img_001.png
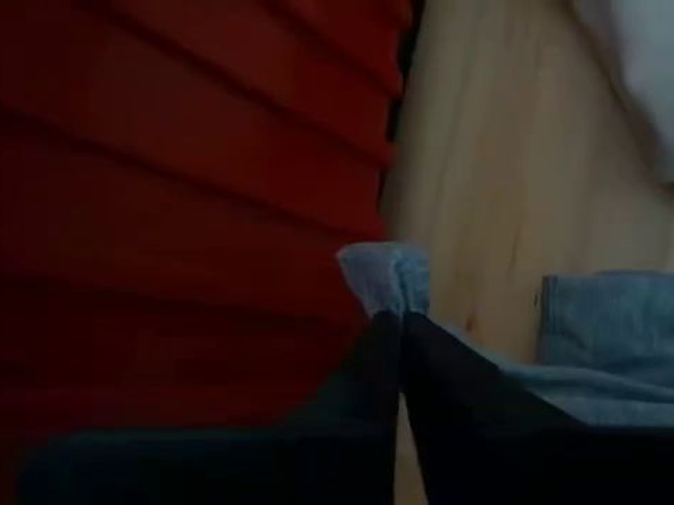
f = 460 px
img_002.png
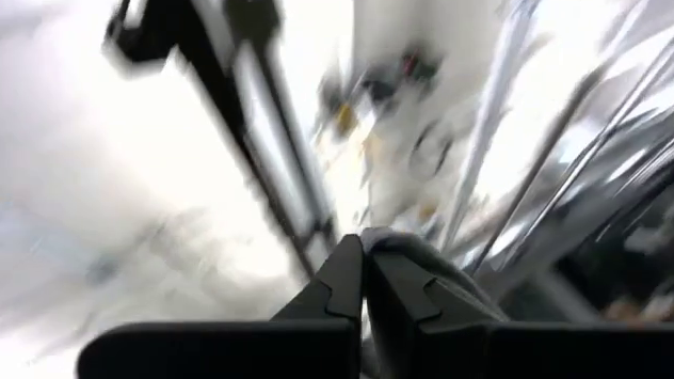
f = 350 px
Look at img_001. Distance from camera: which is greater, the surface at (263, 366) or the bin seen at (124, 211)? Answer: the surface at (263, 366)
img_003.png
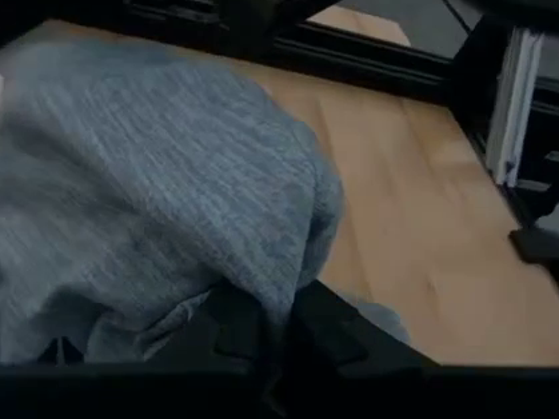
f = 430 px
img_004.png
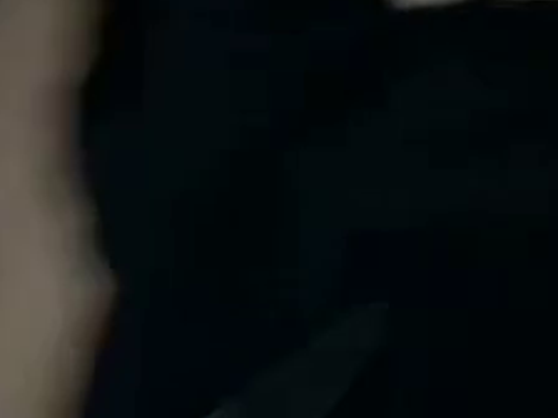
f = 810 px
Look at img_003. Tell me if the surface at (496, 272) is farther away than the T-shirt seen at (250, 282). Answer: yes
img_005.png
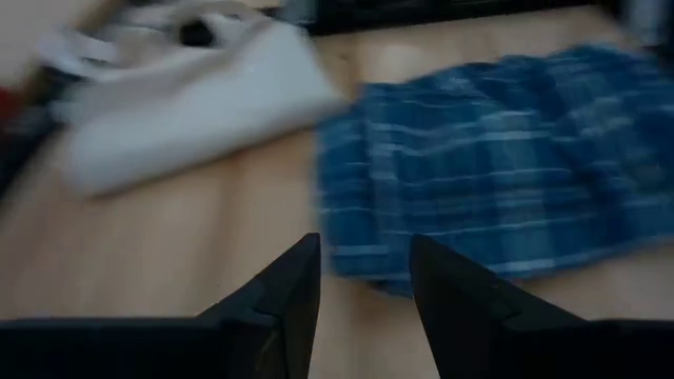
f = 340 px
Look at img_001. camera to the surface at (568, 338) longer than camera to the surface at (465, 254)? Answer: no
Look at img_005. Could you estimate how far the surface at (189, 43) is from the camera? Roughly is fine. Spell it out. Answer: forty-nine centimetres
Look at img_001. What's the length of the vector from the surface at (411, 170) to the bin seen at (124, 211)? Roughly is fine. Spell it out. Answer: fifteen centimetres
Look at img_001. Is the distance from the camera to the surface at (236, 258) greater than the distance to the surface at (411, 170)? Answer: no
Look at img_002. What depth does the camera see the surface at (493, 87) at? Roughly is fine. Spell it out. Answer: two hundred eighty centimetres
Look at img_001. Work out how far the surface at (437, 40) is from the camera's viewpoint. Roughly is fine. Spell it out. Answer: twenty-four centimetres
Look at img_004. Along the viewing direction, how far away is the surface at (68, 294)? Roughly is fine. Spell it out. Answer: thirty-two centimetres
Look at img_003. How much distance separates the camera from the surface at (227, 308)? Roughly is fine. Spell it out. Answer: seven centimetres
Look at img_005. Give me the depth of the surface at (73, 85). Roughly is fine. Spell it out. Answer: forty-six centimetres
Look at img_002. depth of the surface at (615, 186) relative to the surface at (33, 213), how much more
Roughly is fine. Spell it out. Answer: three hundred nineteen centimetres
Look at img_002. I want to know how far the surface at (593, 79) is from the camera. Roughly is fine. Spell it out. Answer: three hundred twenty-six centimetres
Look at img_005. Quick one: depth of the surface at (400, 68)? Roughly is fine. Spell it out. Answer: forty-three centimetres
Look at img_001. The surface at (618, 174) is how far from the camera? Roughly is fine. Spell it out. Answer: seventeen centimetres
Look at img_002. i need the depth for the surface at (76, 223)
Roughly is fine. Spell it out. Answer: one hundred seventy-two centimetres
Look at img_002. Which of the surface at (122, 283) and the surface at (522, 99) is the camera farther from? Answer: the surface at (522, 99)
